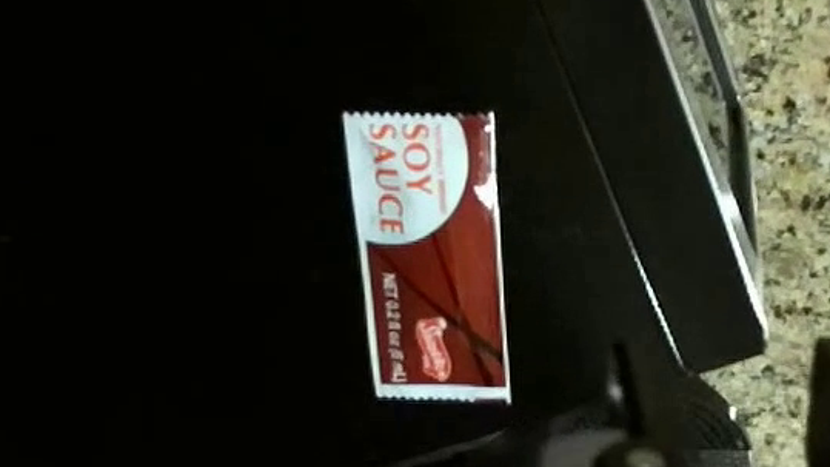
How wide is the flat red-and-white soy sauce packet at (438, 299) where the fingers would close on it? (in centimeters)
4.3 cm.

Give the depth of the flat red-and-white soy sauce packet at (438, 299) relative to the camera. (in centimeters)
34.7 cm.

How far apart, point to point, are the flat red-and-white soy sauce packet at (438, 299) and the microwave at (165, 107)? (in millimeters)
98 mm.

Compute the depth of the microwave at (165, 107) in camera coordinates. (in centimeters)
33.1 cm.

